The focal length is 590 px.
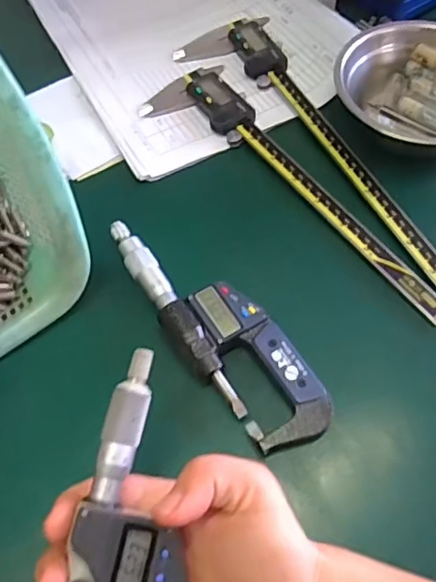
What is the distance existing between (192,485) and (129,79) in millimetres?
348

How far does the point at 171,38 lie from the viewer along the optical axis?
0.508 metres

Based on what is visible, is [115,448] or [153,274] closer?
[115,448]

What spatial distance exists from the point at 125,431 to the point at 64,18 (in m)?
0.406

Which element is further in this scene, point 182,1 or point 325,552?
point 182,1

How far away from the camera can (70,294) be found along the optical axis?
37.6 cm

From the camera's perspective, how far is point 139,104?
0.468 m

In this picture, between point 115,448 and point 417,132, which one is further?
point 417,132

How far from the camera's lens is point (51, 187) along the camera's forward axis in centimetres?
33.1

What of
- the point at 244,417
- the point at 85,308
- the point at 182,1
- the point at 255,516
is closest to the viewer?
the point at 255,516

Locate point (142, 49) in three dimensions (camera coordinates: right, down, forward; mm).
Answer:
(-66, -210, 501)

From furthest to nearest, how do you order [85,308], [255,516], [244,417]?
[85,308] → [244,417] → [255,516]

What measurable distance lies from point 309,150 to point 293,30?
12.5cm

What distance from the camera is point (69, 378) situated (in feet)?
1.278

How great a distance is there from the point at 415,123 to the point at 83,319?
28.0 centimetres

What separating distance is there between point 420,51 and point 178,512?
14.85 inches

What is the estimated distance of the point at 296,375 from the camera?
34.7 cm

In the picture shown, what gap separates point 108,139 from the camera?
17.85 inches

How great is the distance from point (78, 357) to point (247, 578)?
0.184 m

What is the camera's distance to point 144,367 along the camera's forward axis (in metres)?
0.292

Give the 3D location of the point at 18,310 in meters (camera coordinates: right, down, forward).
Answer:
(-0.125, 0.012, 0.377)

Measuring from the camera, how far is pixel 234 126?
0.448 meters

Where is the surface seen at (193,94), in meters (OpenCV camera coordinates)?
(-0.020, -0.158, 0.465)
